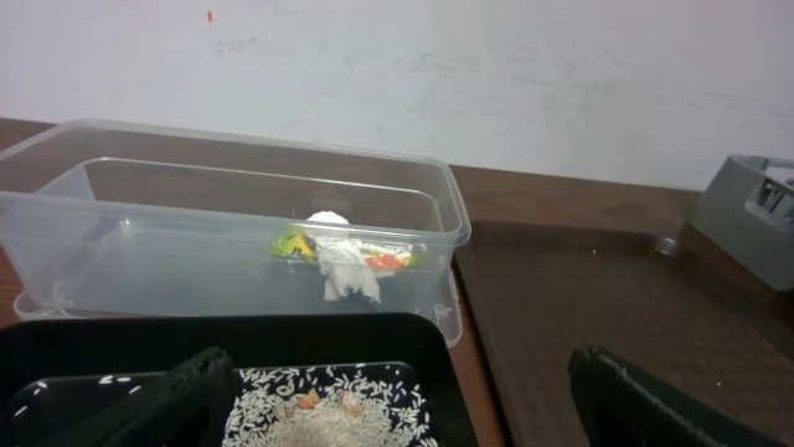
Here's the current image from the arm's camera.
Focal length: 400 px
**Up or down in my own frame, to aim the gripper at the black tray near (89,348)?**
You'd move down.

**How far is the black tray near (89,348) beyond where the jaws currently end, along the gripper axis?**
11.1 cm ahead.

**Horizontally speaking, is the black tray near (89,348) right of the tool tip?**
no

